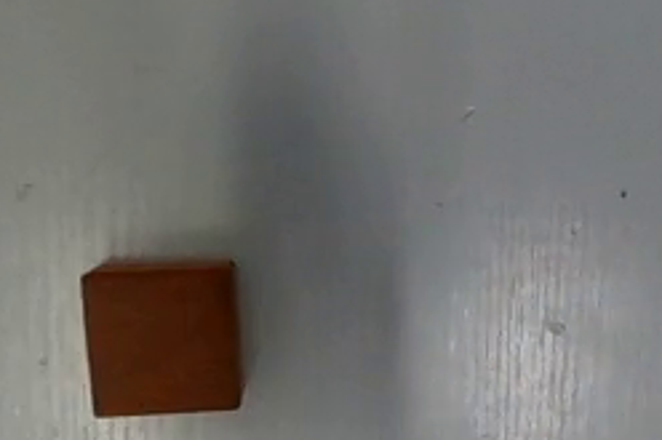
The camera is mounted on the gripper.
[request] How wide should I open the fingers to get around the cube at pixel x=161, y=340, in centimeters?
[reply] 3.1
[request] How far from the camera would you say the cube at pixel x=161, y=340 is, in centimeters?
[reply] 21.0
